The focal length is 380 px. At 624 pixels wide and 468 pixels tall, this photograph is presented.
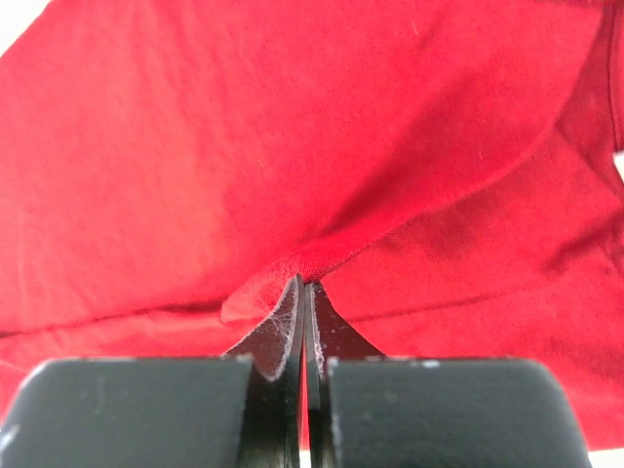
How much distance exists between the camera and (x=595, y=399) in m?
0.17

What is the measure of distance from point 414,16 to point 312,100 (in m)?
0.06

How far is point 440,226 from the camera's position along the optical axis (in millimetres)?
189

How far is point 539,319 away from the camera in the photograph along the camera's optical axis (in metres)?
0.18

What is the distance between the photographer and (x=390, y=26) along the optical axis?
0.18 m

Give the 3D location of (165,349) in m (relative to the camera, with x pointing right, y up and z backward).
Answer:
(-0.111, -0.088, -0.290)

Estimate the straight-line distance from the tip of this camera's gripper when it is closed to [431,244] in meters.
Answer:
0.08

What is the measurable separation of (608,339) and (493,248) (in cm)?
6.2

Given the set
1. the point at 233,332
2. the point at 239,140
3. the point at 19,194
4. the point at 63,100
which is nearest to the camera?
the point at 239,140

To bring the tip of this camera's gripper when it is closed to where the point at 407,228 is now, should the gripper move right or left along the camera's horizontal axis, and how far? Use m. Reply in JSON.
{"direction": "right", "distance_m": 0.052}

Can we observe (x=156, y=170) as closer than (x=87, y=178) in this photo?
Yes

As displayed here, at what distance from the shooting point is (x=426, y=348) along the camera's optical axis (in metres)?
0.20

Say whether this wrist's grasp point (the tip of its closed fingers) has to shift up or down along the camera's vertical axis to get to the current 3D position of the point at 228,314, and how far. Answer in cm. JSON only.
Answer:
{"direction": "down", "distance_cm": 3.2}

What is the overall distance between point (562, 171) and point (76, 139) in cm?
32.3

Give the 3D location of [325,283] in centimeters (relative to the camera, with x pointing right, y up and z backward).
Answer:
(0.9, -2.8, -22.2)

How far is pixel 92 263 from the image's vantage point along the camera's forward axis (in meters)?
0.32

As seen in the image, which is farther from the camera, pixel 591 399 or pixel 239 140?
pixel 239 140

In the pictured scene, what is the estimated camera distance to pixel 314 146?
0.690ft

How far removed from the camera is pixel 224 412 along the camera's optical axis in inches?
1.23

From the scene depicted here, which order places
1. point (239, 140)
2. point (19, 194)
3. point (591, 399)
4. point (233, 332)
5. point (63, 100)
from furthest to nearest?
point (19, 194) > point (63, 100) > point (233, 332) > point (239, 140) > point (591, 399)

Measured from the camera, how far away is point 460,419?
0.100 ft

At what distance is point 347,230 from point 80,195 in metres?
0.23

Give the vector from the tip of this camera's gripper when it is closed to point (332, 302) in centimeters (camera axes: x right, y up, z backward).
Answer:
(1.5, -1.9, -7.3)

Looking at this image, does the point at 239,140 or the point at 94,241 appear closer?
the point at 239,140

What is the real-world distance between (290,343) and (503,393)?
57 mm

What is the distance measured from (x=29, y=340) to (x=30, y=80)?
0.26 meters

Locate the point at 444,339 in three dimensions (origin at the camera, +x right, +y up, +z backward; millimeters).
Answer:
(70, -55, -197)
